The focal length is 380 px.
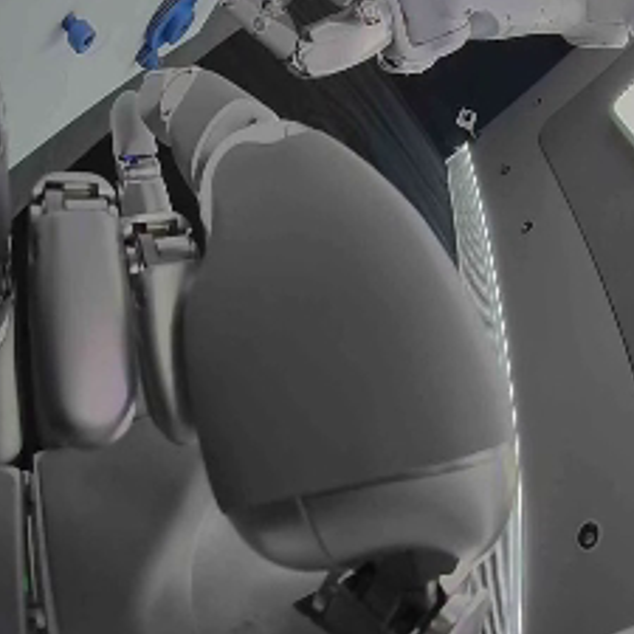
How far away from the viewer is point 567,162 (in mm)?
2193

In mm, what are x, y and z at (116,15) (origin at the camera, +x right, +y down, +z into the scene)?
(-120, -145, 175)

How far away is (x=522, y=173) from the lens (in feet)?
8.209

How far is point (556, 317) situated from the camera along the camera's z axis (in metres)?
1.807

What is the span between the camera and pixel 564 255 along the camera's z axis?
6.367 ft

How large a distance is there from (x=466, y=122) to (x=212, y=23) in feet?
11.124

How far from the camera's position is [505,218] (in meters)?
2.436

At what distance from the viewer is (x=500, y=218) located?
2494 millimetres

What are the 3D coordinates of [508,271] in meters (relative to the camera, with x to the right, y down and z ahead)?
(1.165, -0.160, 2.207)

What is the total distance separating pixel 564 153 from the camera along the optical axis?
2.239 metres

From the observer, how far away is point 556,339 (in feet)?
5.729

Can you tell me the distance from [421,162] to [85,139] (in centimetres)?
278.1

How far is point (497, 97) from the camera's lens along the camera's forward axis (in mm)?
3048

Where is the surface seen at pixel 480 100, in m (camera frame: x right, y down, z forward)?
(1.579, -1.477, 3.135)

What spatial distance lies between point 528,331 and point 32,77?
86.04 inches
